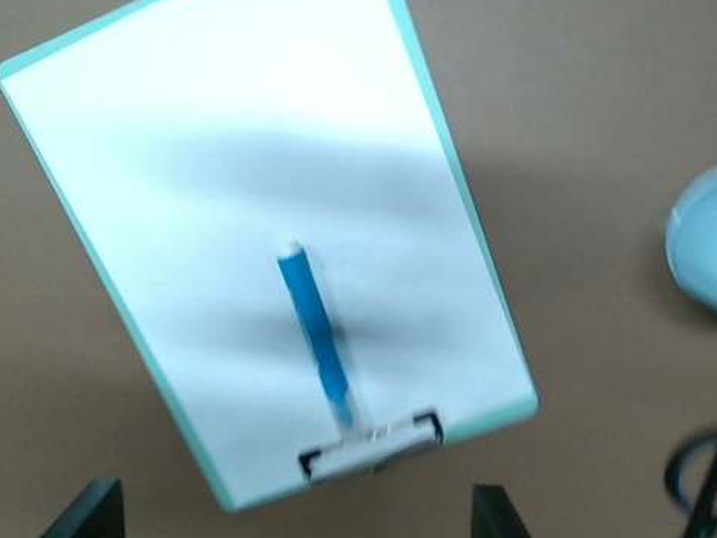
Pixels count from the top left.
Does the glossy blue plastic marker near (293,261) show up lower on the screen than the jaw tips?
no
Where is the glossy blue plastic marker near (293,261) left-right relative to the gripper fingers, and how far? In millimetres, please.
left: 16 mm
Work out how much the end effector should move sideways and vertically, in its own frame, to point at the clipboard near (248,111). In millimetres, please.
left: 39 mm, up: 135 mm
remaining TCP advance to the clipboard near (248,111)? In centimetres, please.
18.2 cm
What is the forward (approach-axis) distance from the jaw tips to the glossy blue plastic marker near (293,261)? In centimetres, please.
18.7 cm
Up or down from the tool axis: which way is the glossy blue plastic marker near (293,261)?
up
